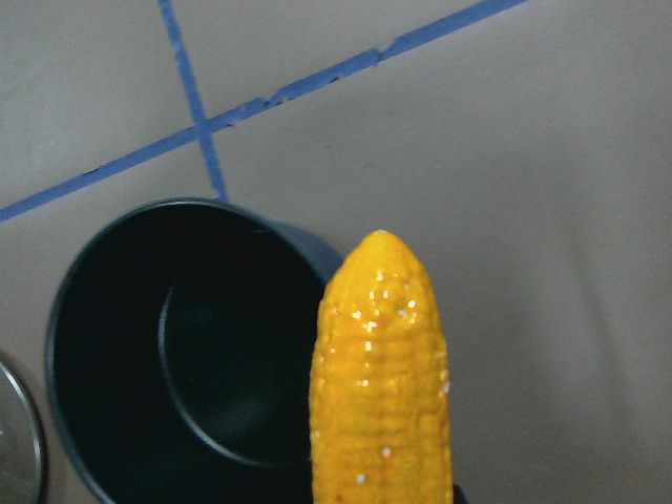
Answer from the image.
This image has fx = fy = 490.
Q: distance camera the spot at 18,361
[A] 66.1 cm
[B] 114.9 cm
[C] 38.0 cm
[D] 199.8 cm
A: C
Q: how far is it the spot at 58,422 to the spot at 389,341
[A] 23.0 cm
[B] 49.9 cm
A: A
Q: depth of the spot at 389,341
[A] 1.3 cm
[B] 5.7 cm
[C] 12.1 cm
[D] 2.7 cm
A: C
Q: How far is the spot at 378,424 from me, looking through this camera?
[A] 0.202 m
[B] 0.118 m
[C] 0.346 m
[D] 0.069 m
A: B
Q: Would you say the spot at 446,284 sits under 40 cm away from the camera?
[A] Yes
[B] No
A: A
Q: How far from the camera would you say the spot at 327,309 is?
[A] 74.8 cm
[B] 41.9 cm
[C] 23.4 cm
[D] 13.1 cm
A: D
